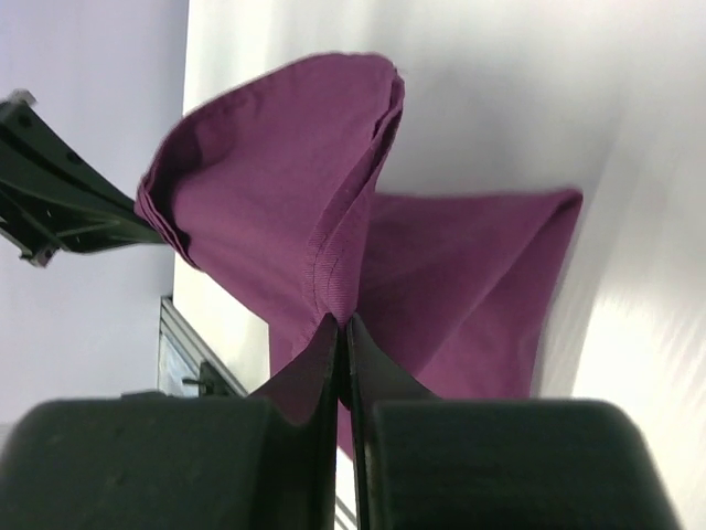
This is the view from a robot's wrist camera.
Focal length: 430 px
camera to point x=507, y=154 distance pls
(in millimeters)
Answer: Roughly 274 millimeters from the viewpoint.
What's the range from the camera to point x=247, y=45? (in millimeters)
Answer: Around 510 millimeters.
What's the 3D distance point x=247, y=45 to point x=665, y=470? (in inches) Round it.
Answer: It comes to 22 inches.
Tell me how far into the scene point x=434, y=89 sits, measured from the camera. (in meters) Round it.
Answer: Close to 0.31 meters.
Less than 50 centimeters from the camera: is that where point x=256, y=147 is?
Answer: Yes
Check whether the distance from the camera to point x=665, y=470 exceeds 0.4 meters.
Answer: No
